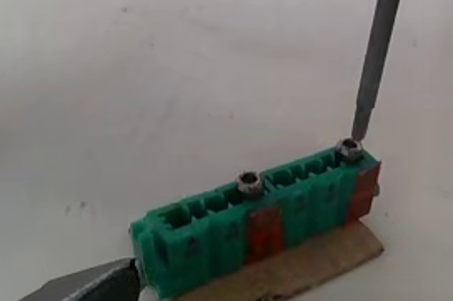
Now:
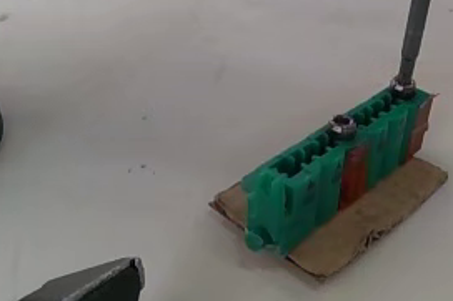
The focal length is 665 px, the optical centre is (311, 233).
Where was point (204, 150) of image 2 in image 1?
[146, 190]
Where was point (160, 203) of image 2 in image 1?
[96, 248]
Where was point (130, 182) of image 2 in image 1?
[67, 223]
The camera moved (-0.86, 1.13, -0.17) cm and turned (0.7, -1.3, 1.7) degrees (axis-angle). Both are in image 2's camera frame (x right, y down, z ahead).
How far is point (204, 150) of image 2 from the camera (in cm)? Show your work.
Same point in image 1: (146, 190)
Lens distortion: small
With the camera's turn undone = (146, 190) rotated by (-0.7, 1.3, -1.7) degrees = (161, 203)
Shift in y = 203 - 150 = 53 px
Pixels from centre = 203 - 233 = -30 px
Depth = (focal length * move down - pixels from centre * move ahead) / shift = (665 * 1.13 - (-30) * (-0.17)) / 53 = (751.45 - 5.1) / 53 = 746.35 / 53 = 14.1 cm
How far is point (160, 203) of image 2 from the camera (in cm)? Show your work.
Same point in image 1: (96, 248)
Lens distortion: small
With the camera's turn undone = (96, 248) rotated by (-0.7, 1.3, -1.7) degrees = (113, 262)
Shift in y = 262 - 203 = 59 px
Pixels from centre = 262 - 233 = 29 px
Depth = (focal length * move down - pixels from centre * move ahead) / shift = (665 * 1.13 - 29 * (-0.17)) / 59 = (751.45 - (-4.93)) / 59 = 756.38 / 59 = 12.8 cm
